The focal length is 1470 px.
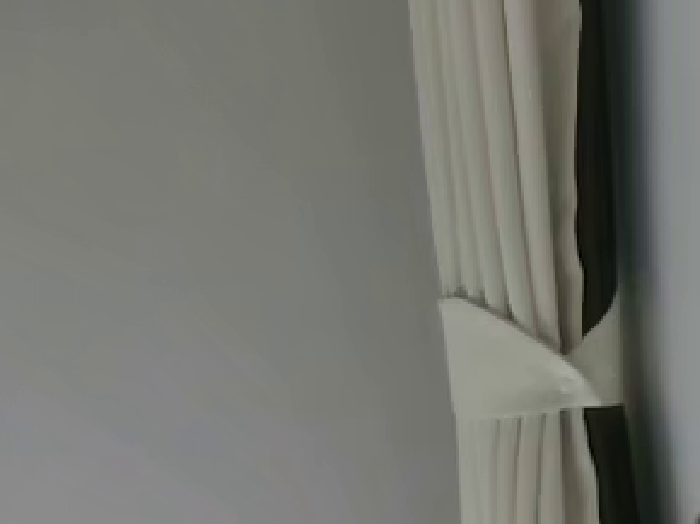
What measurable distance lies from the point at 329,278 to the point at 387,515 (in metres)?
0.196

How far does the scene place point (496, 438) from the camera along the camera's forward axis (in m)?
0.977

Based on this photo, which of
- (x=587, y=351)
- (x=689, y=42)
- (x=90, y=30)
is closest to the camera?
(x=689, y=42)

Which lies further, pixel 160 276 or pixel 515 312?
pixel 160 276

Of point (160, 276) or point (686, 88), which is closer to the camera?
point (686, 88)

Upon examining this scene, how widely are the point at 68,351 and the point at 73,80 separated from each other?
209 mm

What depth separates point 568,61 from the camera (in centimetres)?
87.7

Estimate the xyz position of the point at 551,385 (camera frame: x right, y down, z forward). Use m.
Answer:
(0.126, 0.077, 0.930)

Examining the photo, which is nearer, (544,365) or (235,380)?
(544,365)

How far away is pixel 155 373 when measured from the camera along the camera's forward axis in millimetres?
1151

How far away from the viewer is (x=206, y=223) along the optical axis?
114.8 centimetres

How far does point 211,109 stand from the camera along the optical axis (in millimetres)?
1143

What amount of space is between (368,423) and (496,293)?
0.853 feet

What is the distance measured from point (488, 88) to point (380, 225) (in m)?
0.272

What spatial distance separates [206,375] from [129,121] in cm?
20.7

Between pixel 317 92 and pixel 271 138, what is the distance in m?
0.051

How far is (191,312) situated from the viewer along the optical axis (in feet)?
3.778

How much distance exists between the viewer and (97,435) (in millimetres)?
1149

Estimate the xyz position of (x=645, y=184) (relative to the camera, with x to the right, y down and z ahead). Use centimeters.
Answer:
(17.7, -4.6, 89.5)

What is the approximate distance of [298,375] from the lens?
3.819 ft

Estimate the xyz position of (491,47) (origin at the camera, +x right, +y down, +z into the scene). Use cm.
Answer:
(8.5, -13.1, 90.2)

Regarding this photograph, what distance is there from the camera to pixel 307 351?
45.82 inches

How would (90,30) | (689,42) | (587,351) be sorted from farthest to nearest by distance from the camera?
(90,30) > (587,351) > (689,42)
